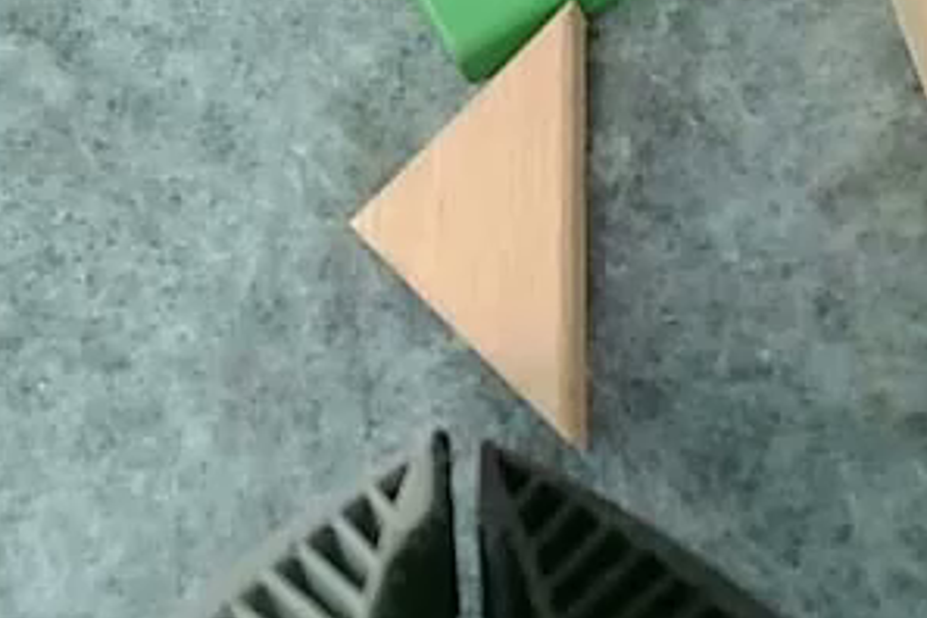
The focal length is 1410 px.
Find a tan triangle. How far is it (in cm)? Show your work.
Location: (475, 223)
Edges: (354, 224), (585, 224)
Span in the image = 585 − 354 = 231 px
True span ≈ 2.5 cm
Depth = focal length × true span ÷ span in the image = 1410 × 2.5 ÷ 231 = 15.3 cm
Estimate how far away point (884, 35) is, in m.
0.157
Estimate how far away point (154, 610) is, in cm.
15.1
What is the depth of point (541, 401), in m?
0.143
